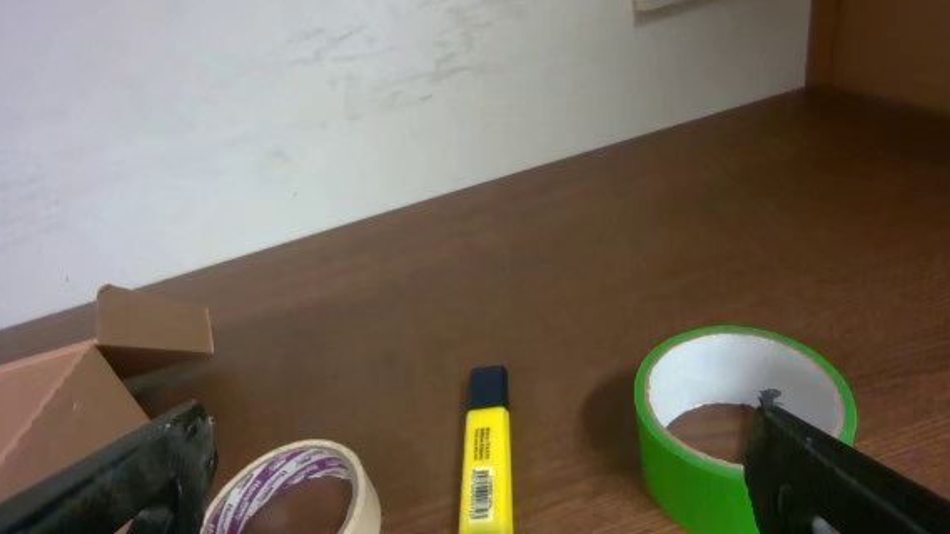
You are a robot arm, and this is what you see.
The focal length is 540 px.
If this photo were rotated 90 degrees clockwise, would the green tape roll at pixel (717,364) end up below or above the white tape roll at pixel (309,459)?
below
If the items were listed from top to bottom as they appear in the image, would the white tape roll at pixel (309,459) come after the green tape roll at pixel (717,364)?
yes
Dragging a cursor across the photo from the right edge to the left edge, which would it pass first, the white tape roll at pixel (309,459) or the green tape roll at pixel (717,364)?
the green tape roll
